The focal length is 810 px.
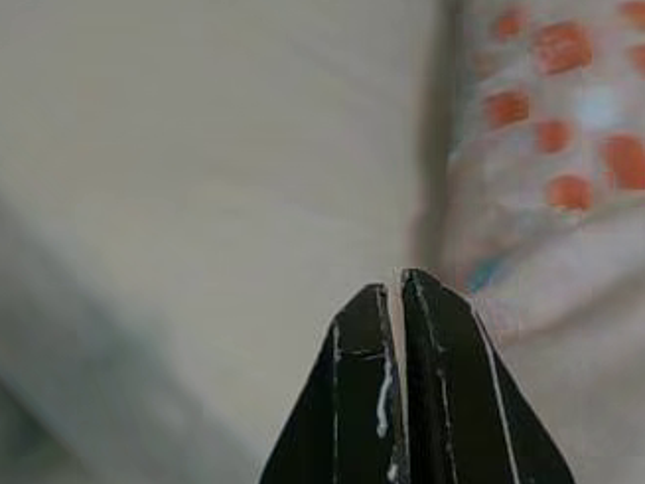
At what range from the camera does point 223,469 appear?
1.267ft

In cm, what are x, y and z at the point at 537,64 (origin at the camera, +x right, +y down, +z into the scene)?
(11.5, -9.5, 42.4)

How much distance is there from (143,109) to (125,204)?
0.065 m

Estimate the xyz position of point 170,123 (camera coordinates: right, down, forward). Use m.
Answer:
(-0.087, -0.068, 0.461)

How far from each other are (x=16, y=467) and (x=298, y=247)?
53.1 cm

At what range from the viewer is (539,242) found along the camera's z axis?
14.03 inches

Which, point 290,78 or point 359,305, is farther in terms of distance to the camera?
point 290,78

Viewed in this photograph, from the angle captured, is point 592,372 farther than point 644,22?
No

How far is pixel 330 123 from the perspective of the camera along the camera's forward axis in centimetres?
48.0

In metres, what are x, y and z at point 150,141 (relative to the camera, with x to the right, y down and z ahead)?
(-0.096, -0.057, 0.454)

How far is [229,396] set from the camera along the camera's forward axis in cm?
38.8

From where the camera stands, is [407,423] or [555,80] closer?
[407,423]

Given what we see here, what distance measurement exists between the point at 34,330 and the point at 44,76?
0.145m

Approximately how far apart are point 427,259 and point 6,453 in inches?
22.48

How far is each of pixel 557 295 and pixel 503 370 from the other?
0.849 feet

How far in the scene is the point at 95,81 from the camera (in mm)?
468

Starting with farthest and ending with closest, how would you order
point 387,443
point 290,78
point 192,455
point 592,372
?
1. point 290,78
2. point 192,455
3. point 592,372
4. point 387,443

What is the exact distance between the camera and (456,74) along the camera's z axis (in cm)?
48.2

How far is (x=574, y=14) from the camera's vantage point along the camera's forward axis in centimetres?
43.4

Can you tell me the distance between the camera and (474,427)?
3.16 inches

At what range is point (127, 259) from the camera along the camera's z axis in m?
0.415

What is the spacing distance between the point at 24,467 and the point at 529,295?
2.114 feet

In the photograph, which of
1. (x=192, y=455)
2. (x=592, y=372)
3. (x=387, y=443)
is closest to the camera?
(x=387, y=443)
